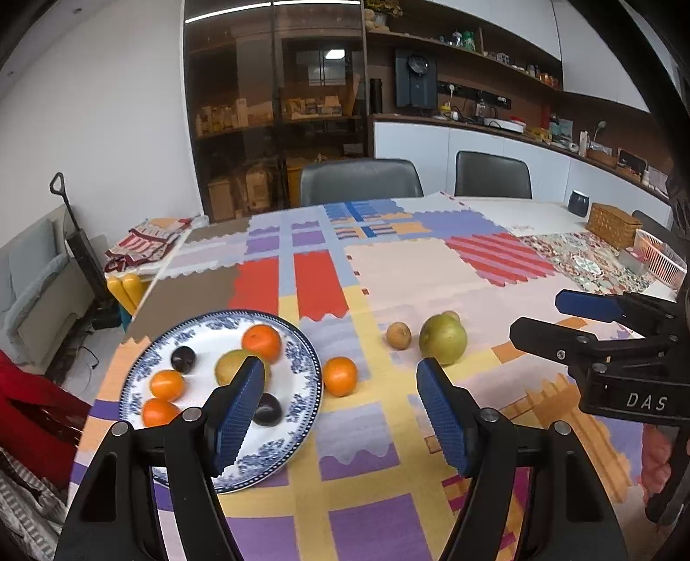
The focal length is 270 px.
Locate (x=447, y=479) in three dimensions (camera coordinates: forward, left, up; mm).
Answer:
(152, -78, -148)

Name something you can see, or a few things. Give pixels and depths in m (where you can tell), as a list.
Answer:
- wicker box [612, 223]
- dark jar [577, 202]
- big green pear [442, 338]: 0.230 m
- pink basket [658, 256]
- small brown fruit [398, 336]: 0.260 m
- blue-and-white plate [305, 366]: 0.242 m

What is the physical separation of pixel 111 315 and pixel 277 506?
1904mm

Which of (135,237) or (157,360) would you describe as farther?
(135,237)

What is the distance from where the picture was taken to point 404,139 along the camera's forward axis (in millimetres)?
1100

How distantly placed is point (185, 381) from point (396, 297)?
10.65 inches

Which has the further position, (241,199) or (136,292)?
(241,199)

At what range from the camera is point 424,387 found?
0.338 ft

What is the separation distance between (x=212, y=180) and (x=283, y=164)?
377 millimetres

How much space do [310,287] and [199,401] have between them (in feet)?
0.691

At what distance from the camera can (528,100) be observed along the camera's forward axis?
55.62 inches

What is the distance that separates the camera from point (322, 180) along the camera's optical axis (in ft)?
2.332

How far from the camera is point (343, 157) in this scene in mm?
1295

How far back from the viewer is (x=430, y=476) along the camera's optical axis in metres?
0.156

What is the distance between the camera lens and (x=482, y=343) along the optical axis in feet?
0.879

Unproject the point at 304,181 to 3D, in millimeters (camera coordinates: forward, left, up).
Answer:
(701, 109, 271)

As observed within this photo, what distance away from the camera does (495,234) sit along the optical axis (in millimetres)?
519

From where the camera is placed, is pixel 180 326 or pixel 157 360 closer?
pixel 157 360
